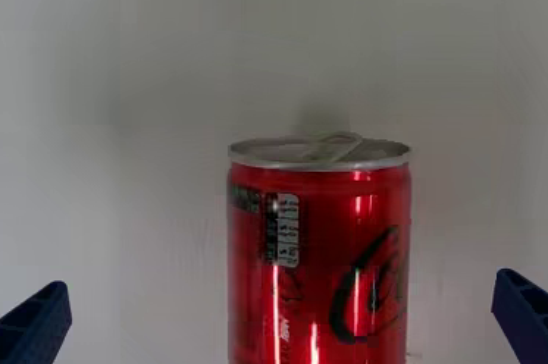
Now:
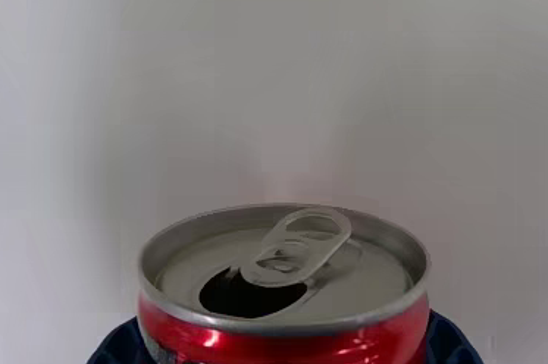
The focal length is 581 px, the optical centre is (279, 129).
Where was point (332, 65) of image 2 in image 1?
[328, 69]
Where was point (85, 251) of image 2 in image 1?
[124, 206]
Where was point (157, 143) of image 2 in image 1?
[188, 122]
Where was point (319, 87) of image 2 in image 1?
[317, 85]
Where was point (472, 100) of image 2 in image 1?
[432, 101]
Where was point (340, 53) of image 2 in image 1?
[334, 60]
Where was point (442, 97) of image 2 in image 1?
[410, 98]
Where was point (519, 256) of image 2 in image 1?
[461, 220]
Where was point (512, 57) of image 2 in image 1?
[463, 71]
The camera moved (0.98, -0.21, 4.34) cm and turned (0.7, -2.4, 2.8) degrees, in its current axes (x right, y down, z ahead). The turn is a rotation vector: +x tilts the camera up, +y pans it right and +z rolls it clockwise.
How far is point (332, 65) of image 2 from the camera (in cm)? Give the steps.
In image 1: (328, 69)
Lens distortion: small
With the camera's turn undone = (328, 69) rotated by (-0.7, 2.4, -2.8) degrees = (350, 73)
Shift in x = 350 - 332 = 18 px
Pixels from centre = 350 - 279 = 71 px
Depth = (focal length * move right - pixels from centre * move ahead) / shift = (581 * 0.98 - 71 * 4.34) / 18 = (569.38 - 308.14) / 18 = 261.24 / 18 = 14.5 cm
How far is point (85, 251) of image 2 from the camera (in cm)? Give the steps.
In image 1: (124, 206)
Lens distortion: small
With the camera's turn undone = (124, 206) rotated by (-0.7, 2.4, -2.8) degrees = (154, 219)
Shift in x = 154 - 85 = 69 px
Pixels from centre = 154 - 279 = -125 px
Depth = (focal length * move right - pixels from centre * move ahead) / shift = (581 * 0.98 - (-125) * 4.34) / 69 = (569.38 - (-542.5)) / 69 = 1111.88 / 69 = 16.1 cm
